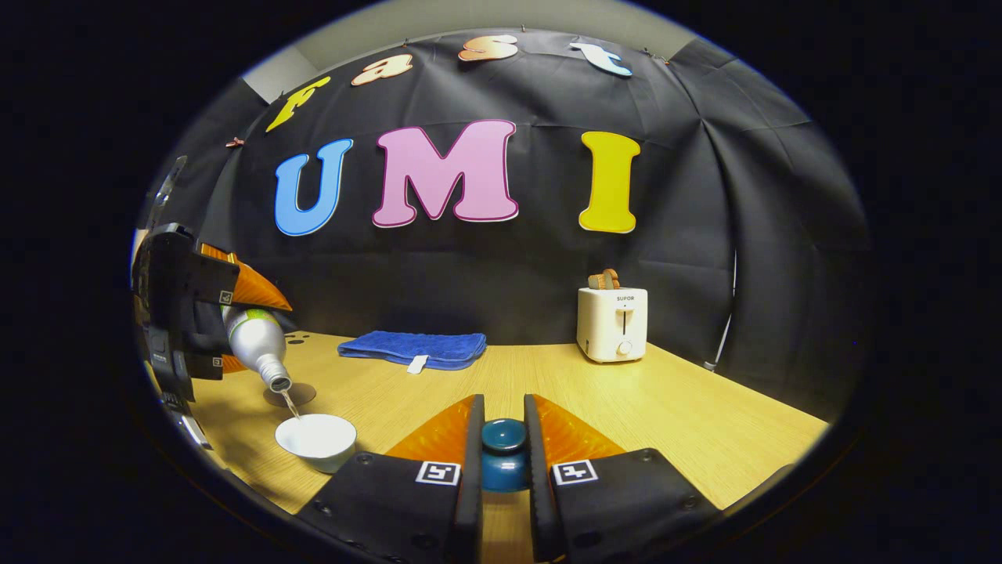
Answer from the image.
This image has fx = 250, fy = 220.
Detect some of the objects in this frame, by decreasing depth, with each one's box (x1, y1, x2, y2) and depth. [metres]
1. pink letter M: [373, 120, 518, 228]; 0.534 m
2. blue towel: [337, 331, 486, 370]; 0.534 m
3. white toaster: [577, 287, 647, 363]; 0.456 m

